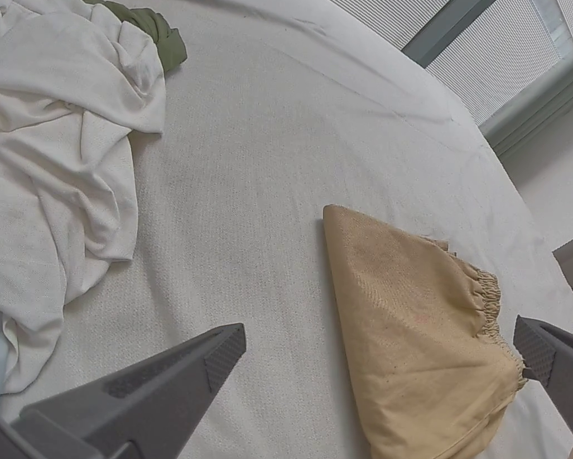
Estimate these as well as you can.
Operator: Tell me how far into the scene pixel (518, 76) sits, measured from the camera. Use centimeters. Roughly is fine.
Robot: 113 cm
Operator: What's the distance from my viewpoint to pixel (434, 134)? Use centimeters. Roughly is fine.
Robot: 65 cm
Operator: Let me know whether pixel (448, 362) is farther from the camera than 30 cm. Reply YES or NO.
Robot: NO
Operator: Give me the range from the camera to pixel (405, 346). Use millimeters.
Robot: 221 mm
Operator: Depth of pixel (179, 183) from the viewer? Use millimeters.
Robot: 248 mm
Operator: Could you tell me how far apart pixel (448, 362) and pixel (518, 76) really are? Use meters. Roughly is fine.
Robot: 1.76 m
